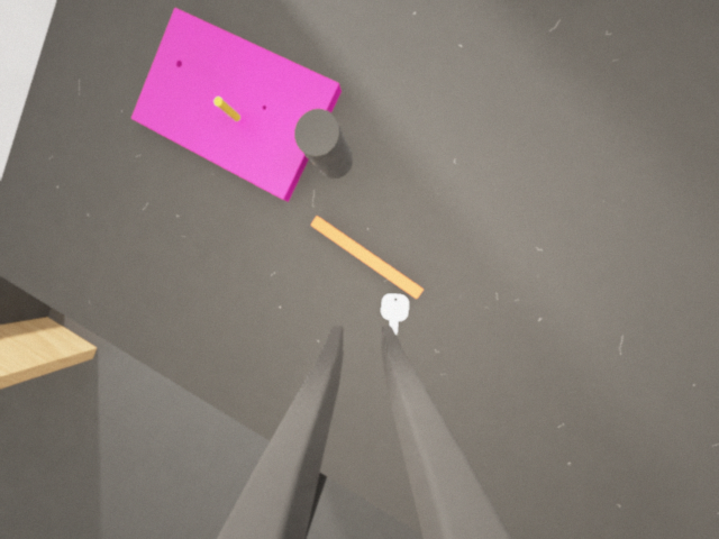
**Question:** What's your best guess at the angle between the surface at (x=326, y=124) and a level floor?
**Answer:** about 0°

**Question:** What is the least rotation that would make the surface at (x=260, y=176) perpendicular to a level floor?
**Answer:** about 90°

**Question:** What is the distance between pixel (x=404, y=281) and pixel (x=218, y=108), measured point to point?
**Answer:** about 26.7 cm

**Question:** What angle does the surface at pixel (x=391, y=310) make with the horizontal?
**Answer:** about 0°

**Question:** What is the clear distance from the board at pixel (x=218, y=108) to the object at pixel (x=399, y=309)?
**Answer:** about 14.5 cm

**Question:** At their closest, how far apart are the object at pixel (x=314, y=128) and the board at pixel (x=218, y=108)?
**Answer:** about 0.7 cm

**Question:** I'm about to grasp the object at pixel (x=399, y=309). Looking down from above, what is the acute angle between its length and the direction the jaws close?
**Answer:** about 84°

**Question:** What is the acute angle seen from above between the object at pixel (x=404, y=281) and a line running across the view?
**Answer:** about 35°

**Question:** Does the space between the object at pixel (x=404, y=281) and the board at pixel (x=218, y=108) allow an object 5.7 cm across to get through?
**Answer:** no

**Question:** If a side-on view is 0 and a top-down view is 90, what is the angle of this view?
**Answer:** about 81°

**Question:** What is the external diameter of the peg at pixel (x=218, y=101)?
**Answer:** about 0.8 cm

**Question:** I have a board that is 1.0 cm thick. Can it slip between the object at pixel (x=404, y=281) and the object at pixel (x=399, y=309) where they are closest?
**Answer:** no

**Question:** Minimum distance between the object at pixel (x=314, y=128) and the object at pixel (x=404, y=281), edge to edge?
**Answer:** about 4.2 cm

